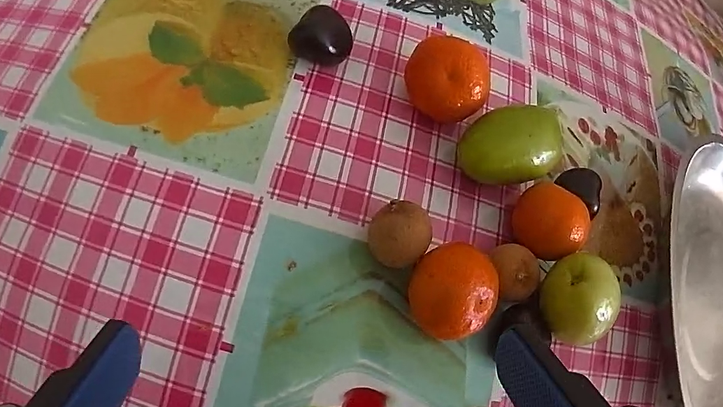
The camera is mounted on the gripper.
If a robot misplaced the dark cherry at pixel (321, 38) onto the green mango at pixel (507, 145)'s location, which direction in the image fixes it, left or right?

left

To put a marker next to the green mango at pixel (507, 145) on the side nearest the dark cherry at pixel (321, 38), should it go on the left or right of the green mango at pixel (507, 145) in the photo?

left

Scanning upward from the bottom edge of the image, which of the orange at pixel (453, 284) or the dark cherry at pixel (321, 38) do you hit first?

the orange

